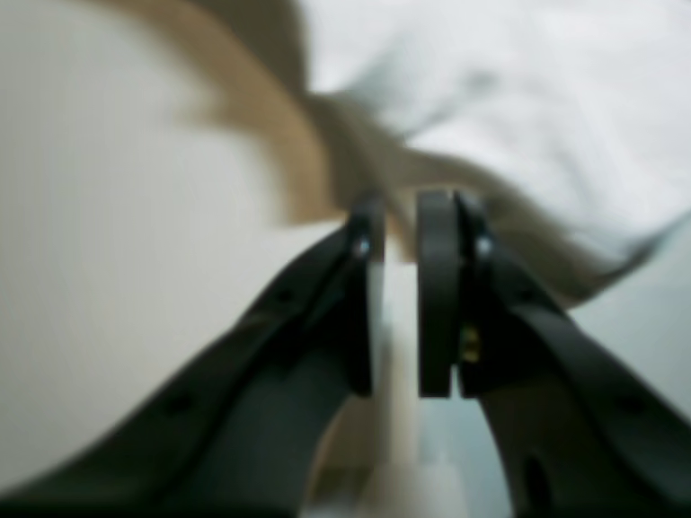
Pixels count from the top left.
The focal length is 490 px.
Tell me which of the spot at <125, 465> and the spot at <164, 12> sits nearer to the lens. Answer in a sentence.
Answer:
It's the spot at <125, 465>.
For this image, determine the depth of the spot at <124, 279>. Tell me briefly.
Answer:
Close to 6.7in.
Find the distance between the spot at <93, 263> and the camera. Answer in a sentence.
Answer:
The depth is 6.8in.
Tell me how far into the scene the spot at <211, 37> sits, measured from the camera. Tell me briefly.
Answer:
Depth: 7.1in.
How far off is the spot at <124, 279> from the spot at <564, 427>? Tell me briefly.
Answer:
Straight line: 5.9in.
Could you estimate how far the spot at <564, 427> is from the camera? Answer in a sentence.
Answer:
I'd say 2.4in.
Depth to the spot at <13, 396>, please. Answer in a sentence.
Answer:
I'd estimate 6.7in.
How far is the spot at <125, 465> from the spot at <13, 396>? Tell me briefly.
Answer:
Just about 5.6in.
